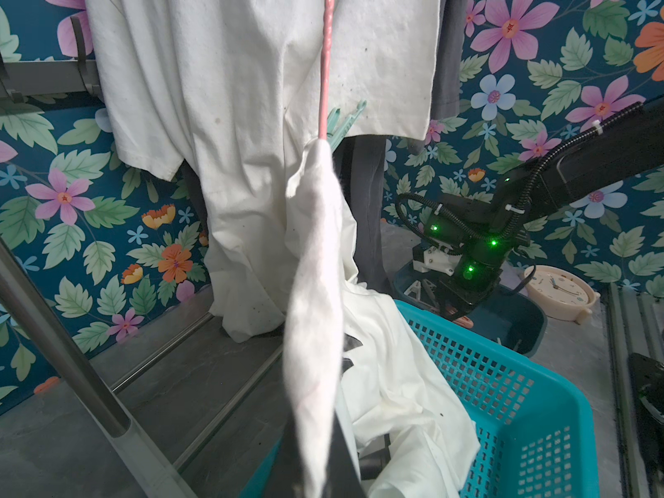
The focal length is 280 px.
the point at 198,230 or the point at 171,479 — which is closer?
the point at 171,479

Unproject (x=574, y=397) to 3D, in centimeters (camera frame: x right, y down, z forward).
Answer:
(28.3, 16.3, 33.9)

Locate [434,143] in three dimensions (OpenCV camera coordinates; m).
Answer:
(0.277, -0.270, 0.777)

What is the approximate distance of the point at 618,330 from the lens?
1.882ft

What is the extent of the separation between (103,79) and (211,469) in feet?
1.564

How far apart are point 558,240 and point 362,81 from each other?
68.6 cm

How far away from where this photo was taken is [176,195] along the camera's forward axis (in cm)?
51.4

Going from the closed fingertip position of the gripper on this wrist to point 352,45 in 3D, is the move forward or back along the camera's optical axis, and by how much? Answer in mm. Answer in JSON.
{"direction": "forward", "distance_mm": 186}

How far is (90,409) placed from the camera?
0.274 m

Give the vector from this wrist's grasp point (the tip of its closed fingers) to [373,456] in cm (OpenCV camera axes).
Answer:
(5.5, 18.5, 24.4)

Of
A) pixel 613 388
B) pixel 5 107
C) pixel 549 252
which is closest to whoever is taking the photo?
pixel 5 107

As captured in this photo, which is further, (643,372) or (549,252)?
(549,252)

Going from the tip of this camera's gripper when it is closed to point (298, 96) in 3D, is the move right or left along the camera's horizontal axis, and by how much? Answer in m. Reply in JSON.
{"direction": "left", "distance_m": 0.033}

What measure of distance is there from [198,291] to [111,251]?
19.6 cm

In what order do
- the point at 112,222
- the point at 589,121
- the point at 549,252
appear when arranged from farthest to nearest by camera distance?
1. the point at 549,252
2. the point at 589,121
3. the point at 112,222

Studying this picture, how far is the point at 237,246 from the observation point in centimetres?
39.4

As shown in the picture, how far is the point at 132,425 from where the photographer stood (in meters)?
0.323

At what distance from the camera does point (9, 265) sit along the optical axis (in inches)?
7.38

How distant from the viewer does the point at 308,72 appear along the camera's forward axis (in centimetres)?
29.0

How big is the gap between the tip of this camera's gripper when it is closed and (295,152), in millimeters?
280

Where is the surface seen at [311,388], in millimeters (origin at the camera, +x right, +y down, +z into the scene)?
(-6, 34, 71)

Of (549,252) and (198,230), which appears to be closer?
(198,230)

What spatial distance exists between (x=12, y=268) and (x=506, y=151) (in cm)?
84.9

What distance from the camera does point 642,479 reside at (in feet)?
1.219

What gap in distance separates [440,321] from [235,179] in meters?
0.352

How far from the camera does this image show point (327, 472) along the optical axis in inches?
2.42

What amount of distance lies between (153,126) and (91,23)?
11.2 centimetres
